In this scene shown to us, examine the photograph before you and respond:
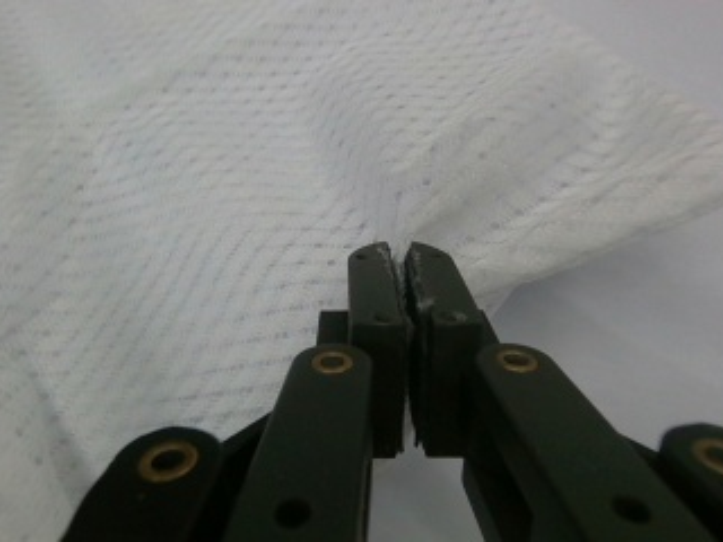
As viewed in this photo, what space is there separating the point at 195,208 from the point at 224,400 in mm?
71

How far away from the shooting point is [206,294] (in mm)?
148

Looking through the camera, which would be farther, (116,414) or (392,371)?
(116,414)

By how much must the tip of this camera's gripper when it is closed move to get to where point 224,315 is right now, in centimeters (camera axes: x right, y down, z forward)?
(-5.0, 0.6, 3.0)

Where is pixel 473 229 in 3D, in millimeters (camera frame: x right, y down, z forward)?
(30, -11, 131)

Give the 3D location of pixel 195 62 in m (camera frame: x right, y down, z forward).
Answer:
(-0.068, -0.086, 0.201)

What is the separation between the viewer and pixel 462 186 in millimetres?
135

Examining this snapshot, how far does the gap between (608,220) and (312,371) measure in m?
0.088

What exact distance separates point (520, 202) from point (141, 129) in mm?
148

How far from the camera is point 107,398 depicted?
14.3 cm

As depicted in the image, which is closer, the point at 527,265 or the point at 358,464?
the point at 358,464

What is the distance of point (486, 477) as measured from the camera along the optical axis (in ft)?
0.236

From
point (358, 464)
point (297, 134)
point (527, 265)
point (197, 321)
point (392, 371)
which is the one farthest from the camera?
point (297, 134)

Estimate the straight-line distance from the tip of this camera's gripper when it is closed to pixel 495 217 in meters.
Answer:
0.039

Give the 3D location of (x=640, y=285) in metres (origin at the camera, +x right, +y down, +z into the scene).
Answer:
(0.089, 0.005, 0.154)

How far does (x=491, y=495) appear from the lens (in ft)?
0.229

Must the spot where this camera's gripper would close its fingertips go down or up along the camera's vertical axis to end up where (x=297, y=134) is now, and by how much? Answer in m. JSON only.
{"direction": "up", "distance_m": 0.056}

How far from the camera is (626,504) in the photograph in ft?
0.160

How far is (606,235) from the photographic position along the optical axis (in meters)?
0.119

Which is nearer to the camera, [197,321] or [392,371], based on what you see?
[392,371]

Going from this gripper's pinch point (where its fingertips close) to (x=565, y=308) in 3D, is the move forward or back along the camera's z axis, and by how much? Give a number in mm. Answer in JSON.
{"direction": "forward", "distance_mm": 43}

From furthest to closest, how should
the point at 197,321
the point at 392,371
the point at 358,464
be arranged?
the point at 197,321 → the point at 392,371 → the point at 358,464

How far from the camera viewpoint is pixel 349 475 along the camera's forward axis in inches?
2.07

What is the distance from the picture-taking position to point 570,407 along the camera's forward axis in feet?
0.203

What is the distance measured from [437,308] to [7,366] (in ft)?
0.488

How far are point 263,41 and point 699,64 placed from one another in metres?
0.170
